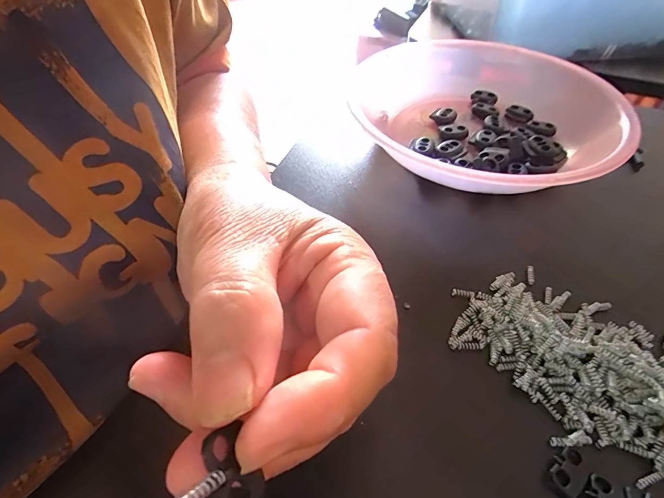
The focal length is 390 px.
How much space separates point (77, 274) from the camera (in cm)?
14.2

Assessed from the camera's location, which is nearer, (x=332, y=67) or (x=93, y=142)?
(x=93, y=142)

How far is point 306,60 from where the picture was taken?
1.698m

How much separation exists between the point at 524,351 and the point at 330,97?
1546 millimetres

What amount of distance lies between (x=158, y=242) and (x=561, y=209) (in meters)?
0.275

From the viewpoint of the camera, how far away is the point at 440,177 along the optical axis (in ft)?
0.782

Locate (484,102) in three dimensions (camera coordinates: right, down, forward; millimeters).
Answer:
(126, -121, 328)

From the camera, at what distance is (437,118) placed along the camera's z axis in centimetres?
31.5

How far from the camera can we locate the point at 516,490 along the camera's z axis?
0.149 metres

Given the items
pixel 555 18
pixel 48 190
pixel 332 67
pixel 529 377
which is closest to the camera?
pixel 48 190

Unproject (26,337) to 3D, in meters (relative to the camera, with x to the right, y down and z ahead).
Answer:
(-0.103, 0.030, 0.133)

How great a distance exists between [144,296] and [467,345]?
0.485ft

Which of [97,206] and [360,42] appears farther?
[360,42]

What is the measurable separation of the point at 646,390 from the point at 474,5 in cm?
42.2

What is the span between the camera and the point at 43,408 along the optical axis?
0.481 feet

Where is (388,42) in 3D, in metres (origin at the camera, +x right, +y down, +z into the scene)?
(0.181, -0.665, 1.270)

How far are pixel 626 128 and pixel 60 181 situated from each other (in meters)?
0.320

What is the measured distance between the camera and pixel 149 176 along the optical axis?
163mm

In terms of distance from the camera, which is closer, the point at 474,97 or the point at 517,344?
the point at 517,344

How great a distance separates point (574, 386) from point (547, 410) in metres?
0.016

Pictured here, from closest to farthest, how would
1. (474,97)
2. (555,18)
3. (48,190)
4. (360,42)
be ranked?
(48,190)
(474,97)
(555,18)
(360,42)

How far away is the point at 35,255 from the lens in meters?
0.135

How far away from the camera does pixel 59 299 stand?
13.9 cm
